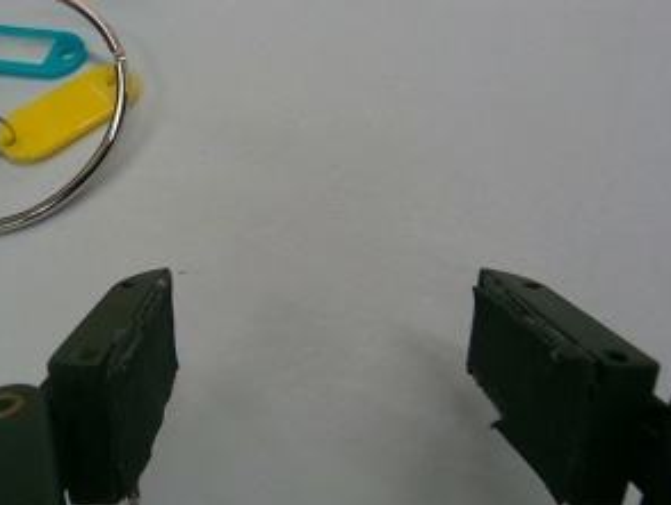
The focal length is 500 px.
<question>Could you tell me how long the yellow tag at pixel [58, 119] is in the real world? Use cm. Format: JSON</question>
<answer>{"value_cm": 3.9}</answer>
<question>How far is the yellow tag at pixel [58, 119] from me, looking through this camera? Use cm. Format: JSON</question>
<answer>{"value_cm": 15.5}</answer>
